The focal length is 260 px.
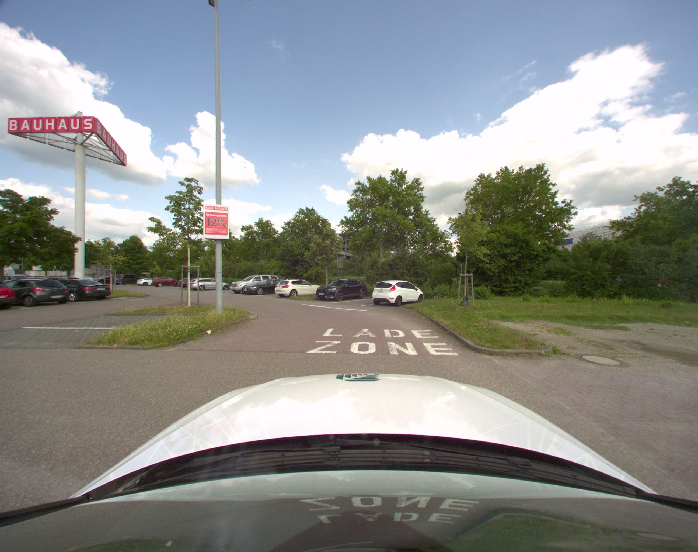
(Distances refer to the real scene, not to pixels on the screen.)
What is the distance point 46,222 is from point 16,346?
15.9 meters

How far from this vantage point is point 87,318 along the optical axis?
394 inches

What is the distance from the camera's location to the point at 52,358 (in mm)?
4894

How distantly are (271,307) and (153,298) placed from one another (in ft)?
38.8

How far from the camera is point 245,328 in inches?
311

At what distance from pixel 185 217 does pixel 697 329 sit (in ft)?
59.7

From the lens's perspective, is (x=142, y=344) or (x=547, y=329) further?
(x=547, y=329)

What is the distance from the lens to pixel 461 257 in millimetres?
21366

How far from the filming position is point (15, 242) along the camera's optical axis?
16.4 meters

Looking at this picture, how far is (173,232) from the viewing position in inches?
440

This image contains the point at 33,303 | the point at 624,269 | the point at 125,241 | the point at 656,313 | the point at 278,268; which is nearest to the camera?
the point at 656,313

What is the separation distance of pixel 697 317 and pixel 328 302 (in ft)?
50.2

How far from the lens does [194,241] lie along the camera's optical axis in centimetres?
1193

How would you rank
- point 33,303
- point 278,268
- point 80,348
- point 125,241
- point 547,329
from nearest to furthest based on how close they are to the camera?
point 80,348, point 547,329, point 33,303, point 278,268, point 125,241

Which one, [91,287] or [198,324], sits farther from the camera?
[91,287]

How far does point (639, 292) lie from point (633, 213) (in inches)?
1085

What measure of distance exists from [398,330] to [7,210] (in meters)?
25.9

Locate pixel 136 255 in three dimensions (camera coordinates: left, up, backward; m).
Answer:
(45.64, 3.86, -54.95)

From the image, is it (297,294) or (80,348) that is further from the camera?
(297,294)

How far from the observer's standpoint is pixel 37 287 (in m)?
14.3

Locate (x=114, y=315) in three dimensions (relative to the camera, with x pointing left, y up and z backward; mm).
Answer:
(9752, -1656, -10631)

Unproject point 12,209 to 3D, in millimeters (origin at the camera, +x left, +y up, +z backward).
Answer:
(22236, 4188, -16997)

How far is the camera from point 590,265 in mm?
16408
